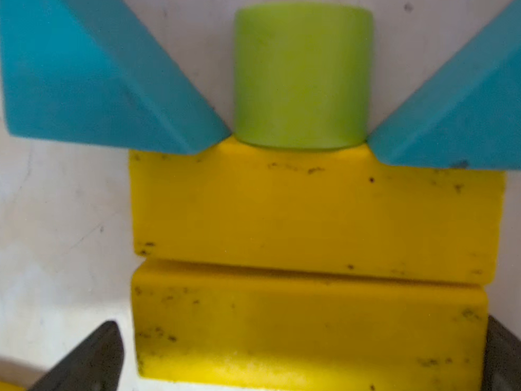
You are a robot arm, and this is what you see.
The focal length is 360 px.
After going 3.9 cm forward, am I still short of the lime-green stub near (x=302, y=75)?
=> no
